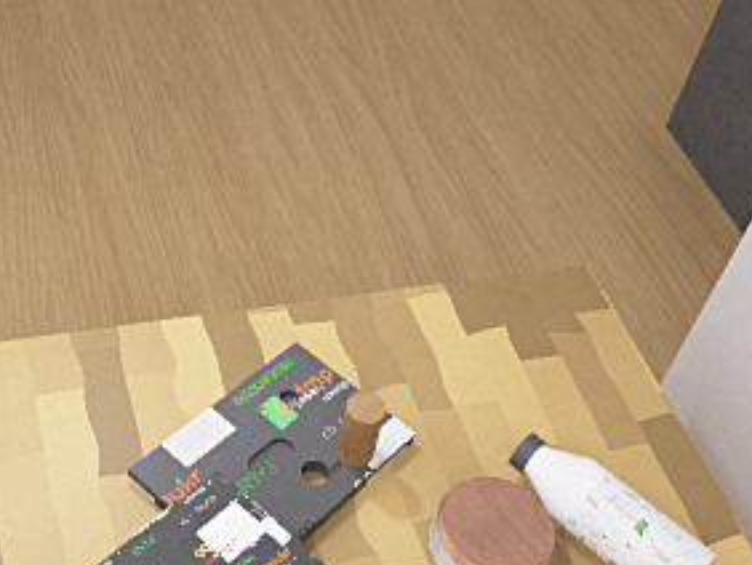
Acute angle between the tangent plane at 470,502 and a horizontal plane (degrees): 1 degree
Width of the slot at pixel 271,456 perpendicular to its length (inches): 0.8in
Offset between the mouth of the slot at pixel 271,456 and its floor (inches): 0.2in
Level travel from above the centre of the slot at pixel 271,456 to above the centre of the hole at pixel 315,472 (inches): 1.3in
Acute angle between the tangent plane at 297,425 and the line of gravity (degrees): 89 degrees
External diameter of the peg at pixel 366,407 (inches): 1.1in
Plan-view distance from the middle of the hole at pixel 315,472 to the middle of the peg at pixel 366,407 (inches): 1.4in
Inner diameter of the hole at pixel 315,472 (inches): 0.8in
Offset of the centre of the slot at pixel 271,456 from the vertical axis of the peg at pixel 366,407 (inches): 2.5in
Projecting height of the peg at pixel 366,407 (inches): 2.1in
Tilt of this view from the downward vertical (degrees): 44 degrees
